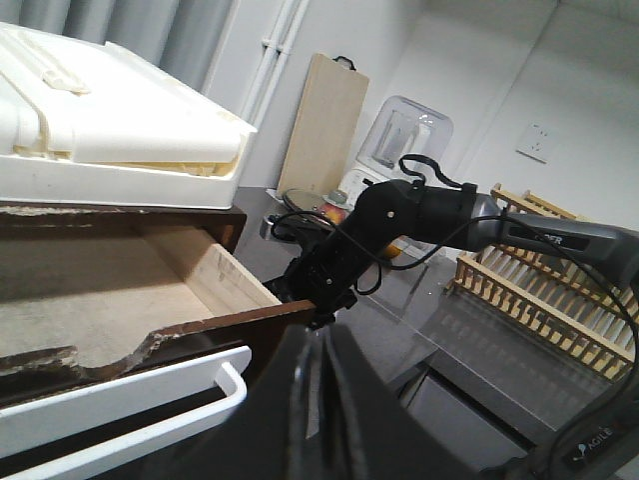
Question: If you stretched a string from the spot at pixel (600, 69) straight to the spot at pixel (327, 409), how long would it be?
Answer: 138.5 centimeters

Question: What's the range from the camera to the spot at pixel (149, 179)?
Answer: 35.4 centimeters

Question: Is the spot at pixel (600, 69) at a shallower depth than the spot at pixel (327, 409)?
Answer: no

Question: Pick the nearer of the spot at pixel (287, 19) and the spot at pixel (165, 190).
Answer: the spot at pixel (165, 190)

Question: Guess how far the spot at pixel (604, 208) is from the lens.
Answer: 124.0 centimeters

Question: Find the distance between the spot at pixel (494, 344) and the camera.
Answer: 98.0 centimeters

